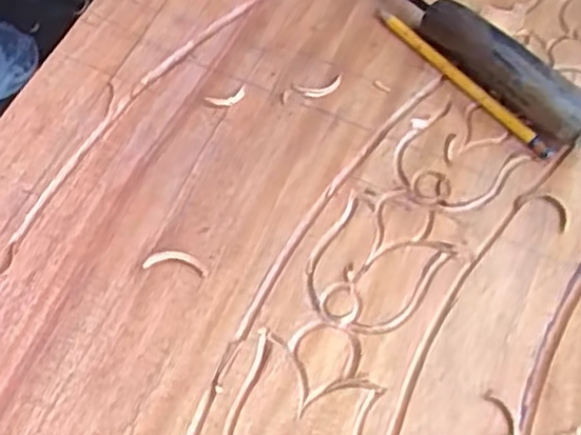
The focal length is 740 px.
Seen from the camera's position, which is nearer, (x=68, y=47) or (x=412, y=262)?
(x=412, y=262)

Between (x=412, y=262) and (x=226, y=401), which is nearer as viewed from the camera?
(x=226, y=401)

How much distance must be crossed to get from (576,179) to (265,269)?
7.74 inches

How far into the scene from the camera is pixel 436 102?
475mm

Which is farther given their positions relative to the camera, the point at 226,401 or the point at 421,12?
the point at 421,12

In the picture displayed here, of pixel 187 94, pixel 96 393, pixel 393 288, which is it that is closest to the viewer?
pixel 96 393

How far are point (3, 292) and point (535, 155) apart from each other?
0.316m

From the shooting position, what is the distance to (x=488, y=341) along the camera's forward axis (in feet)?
1.302

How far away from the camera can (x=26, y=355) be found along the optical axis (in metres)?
0.365

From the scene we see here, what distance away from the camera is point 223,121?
44.7 cm

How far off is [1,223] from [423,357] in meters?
0.234

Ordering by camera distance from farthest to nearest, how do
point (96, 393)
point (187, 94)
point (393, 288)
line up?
1. point (187, 94)
2. point (393, 288)
3. point (96, 393)

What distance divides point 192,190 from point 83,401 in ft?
0.425

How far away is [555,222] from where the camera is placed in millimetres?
439

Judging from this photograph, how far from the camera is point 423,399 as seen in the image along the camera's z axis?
14.93 inches

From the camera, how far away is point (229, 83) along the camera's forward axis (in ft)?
1.509

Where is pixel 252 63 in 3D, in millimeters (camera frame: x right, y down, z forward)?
(-25, -99, 471)

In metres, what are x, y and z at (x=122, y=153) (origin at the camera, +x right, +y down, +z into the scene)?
(-0.099, -0.038, 0.429)

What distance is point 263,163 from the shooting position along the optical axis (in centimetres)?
43.5

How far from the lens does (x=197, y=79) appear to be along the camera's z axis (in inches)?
18.05

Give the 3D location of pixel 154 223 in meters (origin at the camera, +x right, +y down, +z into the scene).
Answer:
(-0.076, 0.003, 0.408)

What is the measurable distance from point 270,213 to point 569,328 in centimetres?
16.8

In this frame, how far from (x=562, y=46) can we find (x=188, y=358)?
329 mm
